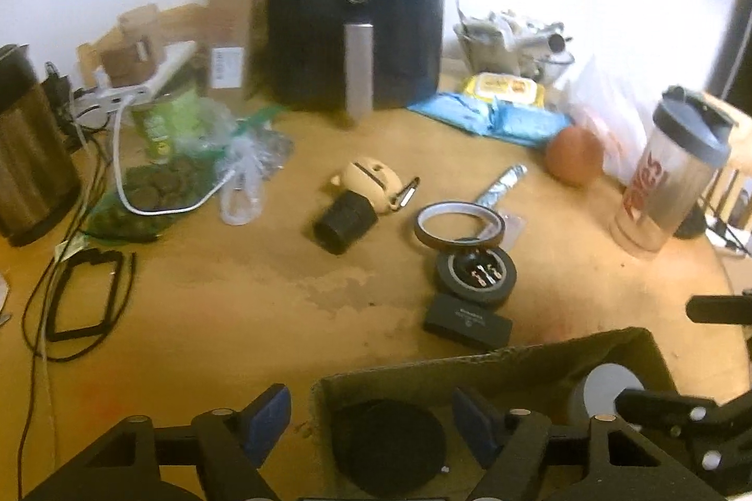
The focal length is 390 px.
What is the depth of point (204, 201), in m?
0.40
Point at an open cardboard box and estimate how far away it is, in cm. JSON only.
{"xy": [481, 359], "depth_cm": 22.0}
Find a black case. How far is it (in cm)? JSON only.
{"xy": [467, 322], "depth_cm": 29.9}
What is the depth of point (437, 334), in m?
0.31
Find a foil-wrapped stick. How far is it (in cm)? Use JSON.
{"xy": [501, 186], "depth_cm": 41.0}
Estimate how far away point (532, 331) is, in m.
0.31
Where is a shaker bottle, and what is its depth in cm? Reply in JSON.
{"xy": [674, 186], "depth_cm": 28.4}
